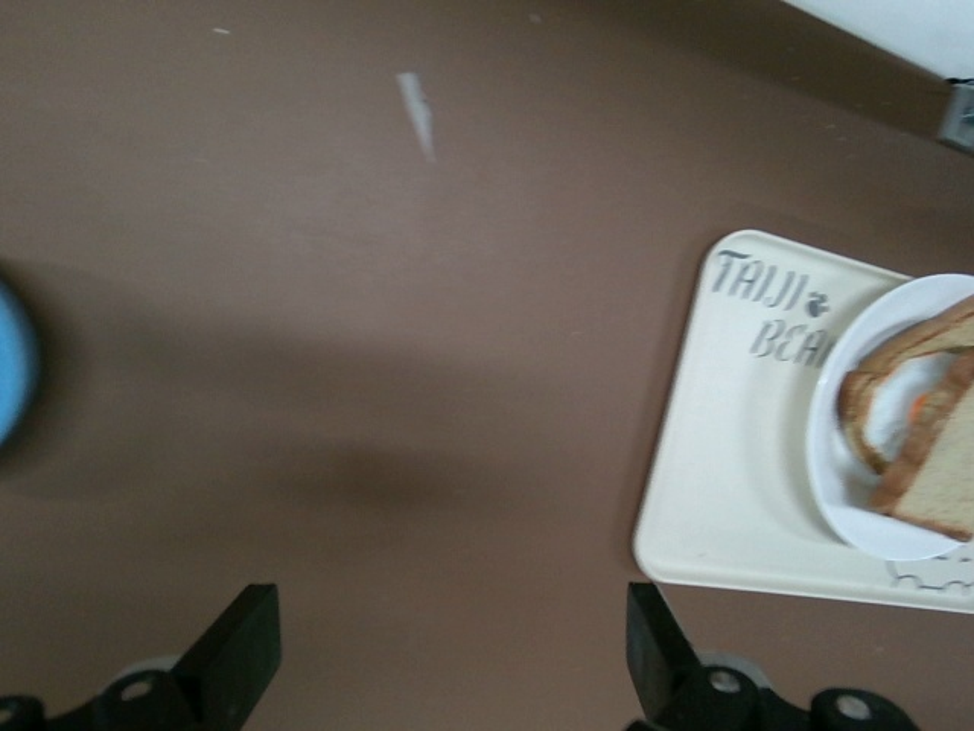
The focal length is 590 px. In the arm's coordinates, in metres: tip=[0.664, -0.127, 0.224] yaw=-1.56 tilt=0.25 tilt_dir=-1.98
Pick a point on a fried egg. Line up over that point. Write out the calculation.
Fried egg: at (898, 396)
Going straight down, the gripper lands at: (397, 405)
Error right in the image ≈ 0.365 m
Error up in the image ≈ -0.011 m
Image right, in the arm's axes = (cos(yaw), sin(yaw)) = (cos(-1.56), sin(-1.56)) = (0.011, -1.000)
Image up, in the arm's axes = (-sin(yaw), cos(yaw)) = (1.000, 0.011)
Move = error right * image right + error up * image up = 0.365 * (0.011, -1.000) + (-0.011) * (1.000, 0.011) = (-0.007, -0.365) m
New position = tip + move = (0.664, -0.127) + (-0.007, -0.365) = (0.657, -0.492) m
Length of the move = sqrt((-0.007)^2 + (-0.365)^2) = 0.365 m
Lined up before moving (within 0.02 m)? 0.365 >= 0.02, so no
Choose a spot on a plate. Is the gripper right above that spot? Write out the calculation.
Plate: at (843, 483)
Going straight down, the gripper lands at: (397, 405)
Error right in the image ≈ 0.354 m
Error up in the image ≈ -0.090 m
Image right, in the arm's axes = (cos(yaw), sin(yaw)) = (cos(-1.56), sin(-1.56)) = (0.011, -1.000)
Image up, in the arm's axes = (-sin(yaw), cos(yaw)) = (1.000, 0.011)
Move = error right * image right + error up * image up = 0.354 * (0.011, -1.000) + (-0.090) * (1.000, 0.011) = (-0.086, -0.355) m
New position = tip + move = (0.664, -0.127) + (-0.086, -0.355) = (0.578, -0.482) m
Length of the move = sqrt((-0.086)^2 + (-0.355)^2) = 0.365 m
Lined up (within 0.02 m)? 0.365 >= 0.02, so no
